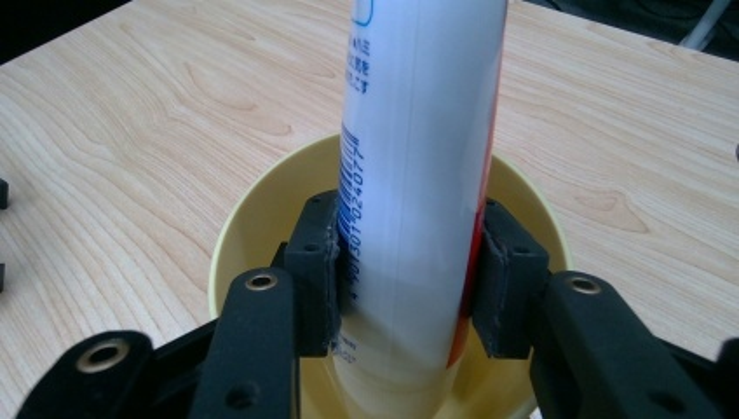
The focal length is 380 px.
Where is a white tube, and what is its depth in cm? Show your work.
Pixel: (422, 213)
Opposite edges: (341, 198), (477, 213)
Span in the image = √((477 - 341)² + (213 - 198)²) = 137 px
Real span ≈ 2.7 cm
Depth = focal length · real span / span in the image = 380 · 2.7 / 137 = 7.5 cm
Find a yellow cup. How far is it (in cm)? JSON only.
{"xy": [271, 196], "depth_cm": 9.6}
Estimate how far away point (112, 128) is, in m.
0.29
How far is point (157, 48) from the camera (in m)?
0.35
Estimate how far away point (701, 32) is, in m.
1.21
